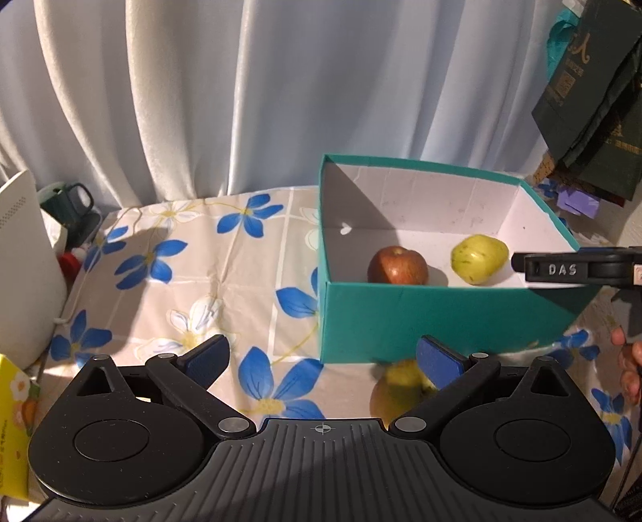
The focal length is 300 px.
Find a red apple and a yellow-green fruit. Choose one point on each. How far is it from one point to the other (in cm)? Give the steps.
Red apple: at (395, 265), depth ≈ 28.3 cm
Yellow-green fruit: at (480, 254), depth ≈ 31.1 cm
Gap across the image ≈ 11.2 cm
Depth gap = 31.1 − 28.3 = 2.8 cm
Straight-line distance = √(gap across the image² + depth gap²) = √(11.2² + 2.8²) = 11.5 cm
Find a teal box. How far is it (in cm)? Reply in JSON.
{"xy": [375, 203], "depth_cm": 38.1}
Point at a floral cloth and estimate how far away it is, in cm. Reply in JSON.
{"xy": [170, 276], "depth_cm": 32.9}
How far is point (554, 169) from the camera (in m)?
0.385
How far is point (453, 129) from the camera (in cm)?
47.1
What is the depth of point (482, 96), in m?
0.419
